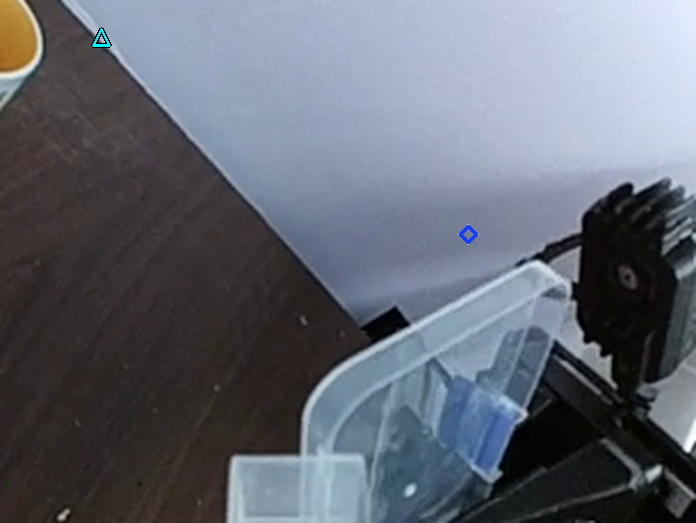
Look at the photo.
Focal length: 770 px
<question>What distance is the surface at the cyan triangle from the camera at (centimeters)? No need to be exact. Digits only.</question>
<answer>66</answer>
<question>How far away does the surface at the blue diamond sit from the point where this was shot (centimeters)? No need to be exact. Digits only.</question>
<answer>70</answer>
